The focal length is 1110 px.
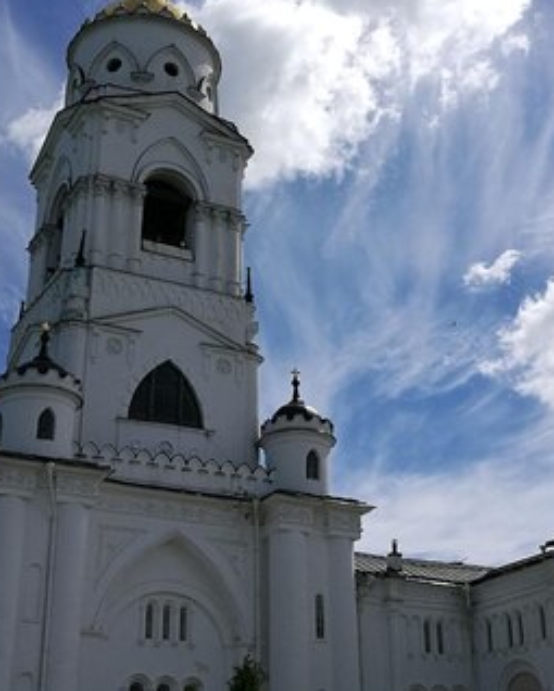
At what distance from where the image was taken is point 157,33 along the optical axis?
123 feet

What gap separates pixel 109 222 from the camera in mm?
33569

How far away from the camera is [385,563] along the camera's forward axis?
38112 mm

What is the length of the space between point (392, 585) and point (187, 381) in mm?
8883

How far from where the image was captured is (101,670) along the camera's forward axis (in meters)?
27.9

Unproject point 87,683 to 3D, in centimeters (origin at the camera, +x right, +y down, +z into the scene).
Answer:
(-452, 804, 2748)

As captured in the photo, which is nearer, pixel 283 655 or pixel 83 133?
pixel 283 655

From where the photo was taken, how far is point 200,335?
33.4m

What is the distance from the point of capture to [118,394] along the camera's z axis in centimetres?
3149

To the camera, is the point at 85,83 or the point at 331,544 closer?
the point at 331,544

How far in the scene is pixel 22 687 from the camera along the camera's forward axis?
85.7 feet

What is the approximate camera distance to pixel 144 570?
29.6 m

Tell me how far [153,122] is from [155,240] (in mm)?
3817

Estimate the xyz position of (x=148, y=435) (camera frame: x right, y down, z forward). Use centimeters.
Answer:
(-358, 248, 3139)

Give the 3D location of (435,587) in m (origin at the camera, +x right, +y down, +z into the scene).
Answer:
(4.96, 7.53, 35.30)

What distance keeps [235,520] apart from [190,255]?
882cm

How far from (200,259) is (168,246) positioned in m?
1.10

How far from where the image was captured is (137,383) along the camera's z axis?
3197cm

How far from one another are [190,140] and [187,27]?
4685mm

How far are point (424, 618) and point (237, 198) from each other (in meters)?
14.5
